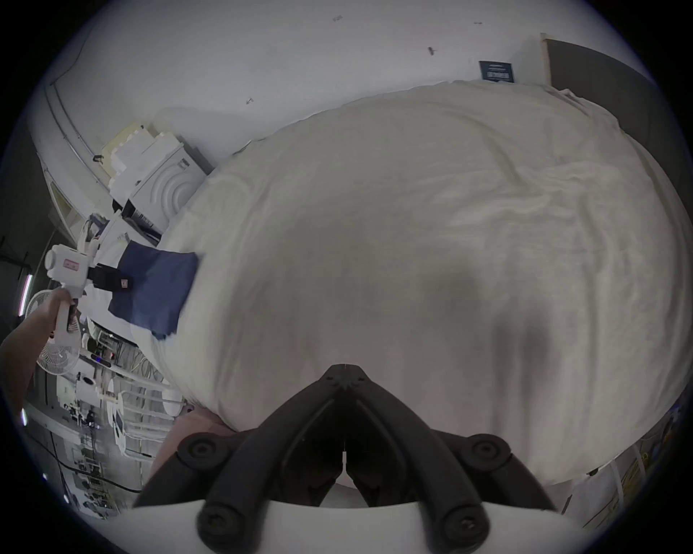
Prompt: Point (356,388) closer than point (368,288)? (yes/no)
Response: Yes

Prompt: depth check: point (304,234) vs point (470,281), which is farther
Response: Point (304,234)

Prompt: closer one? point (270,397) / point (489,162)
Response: Point (270,397)

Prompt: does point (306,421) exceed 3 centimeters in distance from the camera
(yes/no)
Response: Yes

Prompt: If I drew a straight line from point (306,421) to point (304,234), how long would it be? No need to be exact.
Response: 24 centimeters

